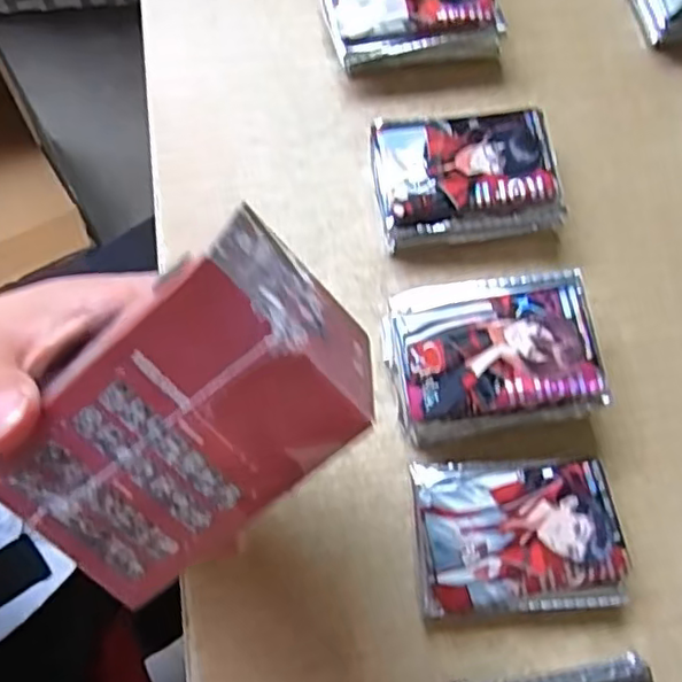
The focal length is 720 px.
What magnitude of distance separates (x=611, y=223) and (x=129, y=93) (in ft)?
3.044

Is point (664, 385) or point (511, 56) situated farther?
point (511, 56)

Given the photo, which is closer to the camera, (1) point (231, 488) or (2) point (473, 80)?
(1) point (231, 488)

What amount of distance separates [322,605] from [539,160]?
0.772 ft

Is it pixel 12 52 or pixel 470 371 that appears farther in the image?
pixel 12 52

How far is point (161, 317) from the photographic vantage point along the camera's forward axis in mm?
186

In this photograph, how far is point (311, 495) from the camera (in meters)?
0.329

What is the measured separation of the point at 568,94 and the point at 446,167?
0.342ft

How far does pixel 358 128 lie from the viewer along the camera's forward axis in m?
0.391

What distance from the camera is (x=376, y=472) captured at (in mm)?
337

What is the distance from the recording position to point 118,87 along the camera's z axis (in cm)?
111.0

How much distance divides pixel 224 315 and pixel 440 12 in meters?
0.268

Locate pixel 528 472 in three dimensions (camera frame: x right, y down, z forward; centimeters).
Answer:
(8.5, 6.0, 32.7)

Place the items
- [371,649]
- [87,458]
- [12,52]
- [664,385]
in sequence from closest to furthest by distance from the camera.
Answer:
[87,458], [371,649], [664,385], [12,52]

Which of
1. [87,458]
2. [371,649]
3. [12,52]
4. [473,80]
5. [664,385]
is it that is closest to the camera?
[87,458]

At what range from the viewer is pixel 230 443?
0.644ft

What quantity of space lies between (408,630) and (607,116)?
0.293 metres

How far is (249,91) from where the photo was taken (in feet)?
1.265

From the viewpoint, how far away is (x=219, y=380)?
0.188 metres

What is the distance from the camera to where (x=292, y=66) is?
0.394 meters

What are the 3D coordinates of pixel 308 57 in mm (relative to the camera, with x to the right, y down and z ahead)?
(-18, -156, 397)

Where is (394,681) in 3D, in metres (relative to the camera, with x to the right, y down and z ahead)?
(0.023, 0.148, 0.311)

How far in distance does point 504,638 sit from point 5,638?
278 mm
